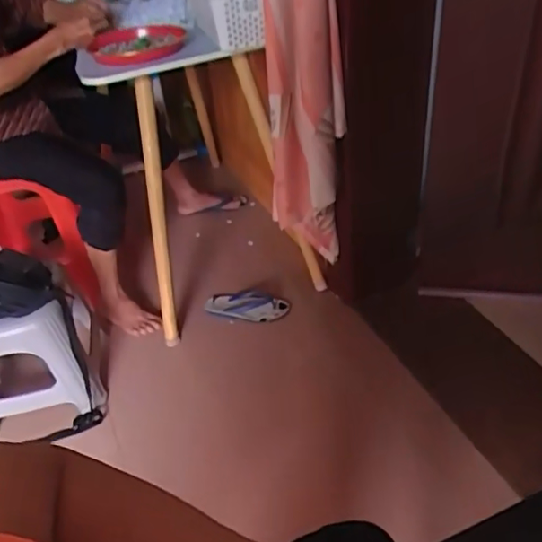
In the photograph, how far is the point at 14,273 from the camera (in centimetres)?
119.1

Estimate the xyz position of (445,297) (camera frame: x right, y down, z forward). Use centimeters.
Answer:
(49.6, 7.5, 158.9)

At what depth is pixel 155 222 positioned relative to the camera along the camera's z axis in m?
1.39

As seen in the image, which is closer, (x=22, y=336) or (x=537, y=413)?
(x=22, y=336)

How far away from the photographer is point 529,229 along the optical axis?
1423 mm

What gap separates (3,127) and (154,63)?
48.3 centimetres

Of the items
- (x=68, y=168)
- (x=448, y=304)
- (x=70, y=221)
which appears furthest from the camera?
(x=448, y=304)

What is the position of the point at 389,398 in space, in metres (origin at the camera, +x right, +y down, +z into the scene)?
(0.319, 0.343, 1.499)

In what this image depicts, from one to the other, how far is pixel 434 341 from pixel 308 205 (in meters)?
0.64

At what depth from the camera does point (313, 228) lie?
1.44 meters

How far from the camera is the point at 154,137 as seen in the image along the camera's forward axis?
1.27m

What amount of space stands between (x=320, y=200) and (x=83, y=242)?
2.044ft

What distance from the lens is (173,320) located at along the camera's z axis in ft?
4.96

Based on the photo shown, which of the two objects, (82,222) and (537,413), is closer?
(82,222)

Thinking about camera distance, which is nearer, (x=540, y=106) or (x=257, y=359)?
(x=540, y=106)

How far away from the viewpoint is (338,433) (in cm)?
148.1

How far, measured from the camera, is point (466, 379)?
5.381 feet

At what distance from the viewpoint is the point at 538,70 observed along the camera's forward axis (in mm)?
1128

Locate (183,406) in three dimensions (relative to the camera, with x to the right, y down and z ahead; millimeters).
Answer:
(-241, 371, 1536)

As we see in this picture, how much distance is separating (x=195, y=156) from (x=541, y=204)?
1.36 metres

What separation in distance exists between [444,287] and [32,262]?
1.07 m

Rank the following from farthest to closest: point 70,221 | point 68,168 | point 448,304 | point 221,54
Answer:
1. point 448,304
2. point 70,221
3. point 68,168
4. point 221,54

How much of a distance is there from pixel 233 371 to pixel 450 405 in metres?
0.66
